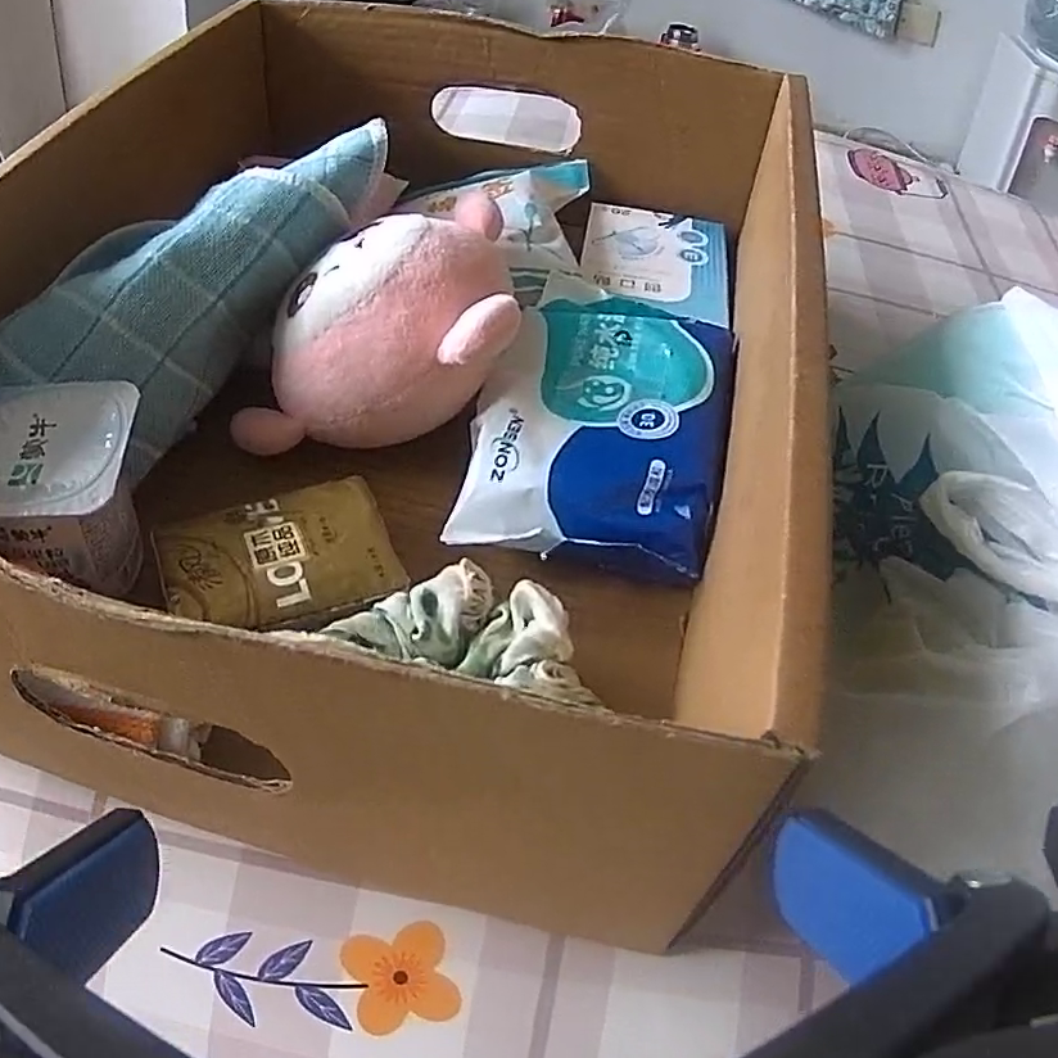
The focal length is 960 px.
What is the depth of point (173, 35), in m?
1.405
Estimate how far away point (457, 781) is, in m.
0.203
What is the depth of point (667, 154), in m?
0.453
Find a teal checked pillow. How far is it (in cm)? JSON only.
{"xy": [162, 297], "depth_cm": 32.1}
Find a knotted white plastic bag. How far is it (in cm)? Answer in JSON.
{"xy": [1049, 541], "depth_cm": 25.8}
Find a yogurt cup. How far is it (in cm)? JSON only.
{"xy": [48, 478], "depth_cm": 28.1}
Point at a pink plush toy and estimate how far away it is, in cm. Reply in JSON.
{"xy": [388, 321], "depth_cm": 32.1}
